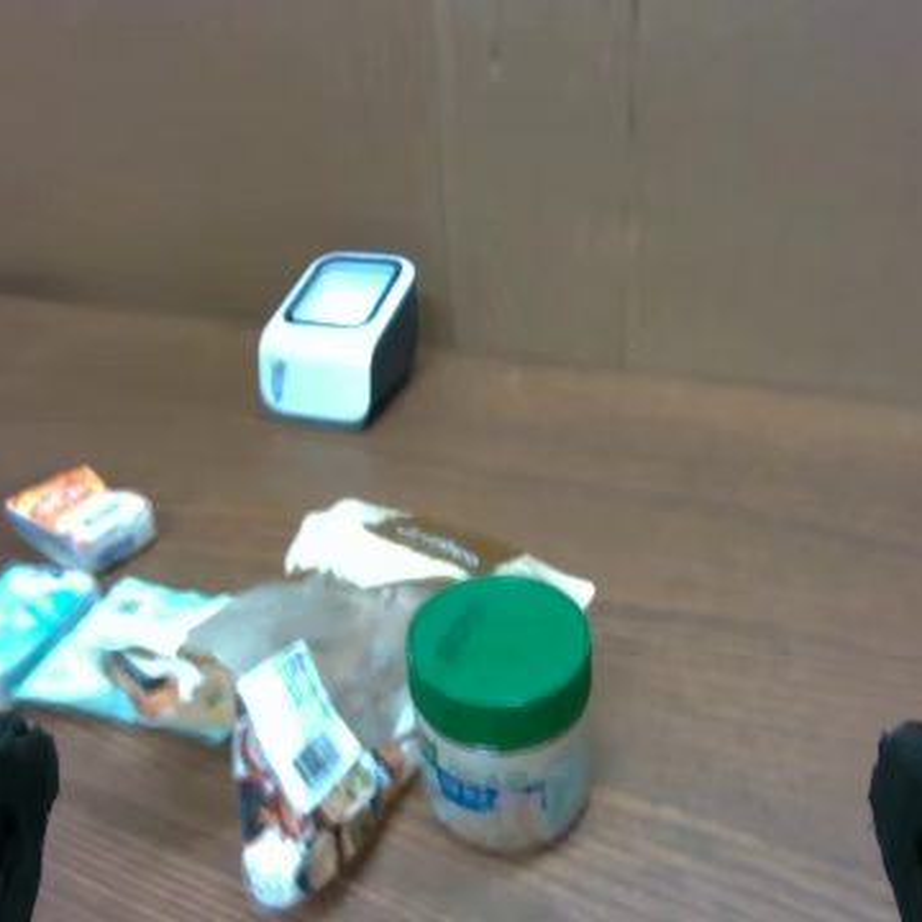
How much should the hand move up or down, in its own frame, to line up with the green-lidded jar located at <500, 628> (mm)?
Move the gripper 106 millimetres down.
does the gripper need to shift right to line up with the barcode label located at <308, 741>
No
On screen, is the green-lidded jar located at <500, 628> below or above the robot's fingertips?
The green-lidded jar located at <500, 628> appears above the robot's fingertips in the image.
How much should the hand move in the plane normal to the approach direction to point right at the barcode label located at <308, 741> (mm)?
You'd move 63 millimetres left and 147 millimetres down.
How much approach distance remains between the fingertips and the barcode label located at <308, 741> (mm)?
158 millimetres or so.
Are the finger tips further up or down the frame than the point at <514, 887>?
In the frame, the finger tips appear further up.
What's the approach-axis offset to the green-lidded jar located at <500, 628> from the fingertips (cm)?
Around 17.1 centimetres forward.
